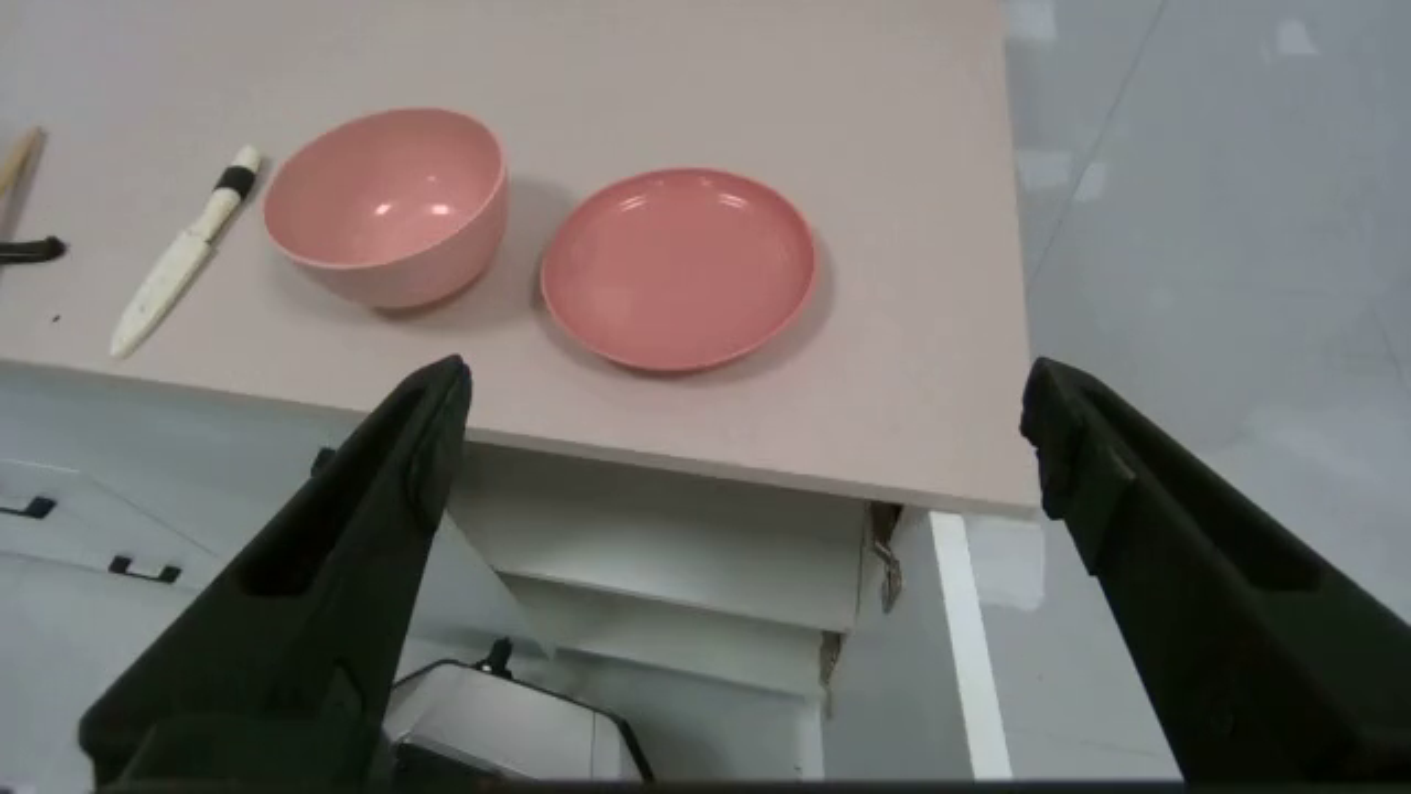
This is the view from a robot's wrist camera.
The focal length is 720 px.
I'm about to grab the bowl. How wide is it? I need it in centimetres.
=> About 15.0cm, judging by the image.
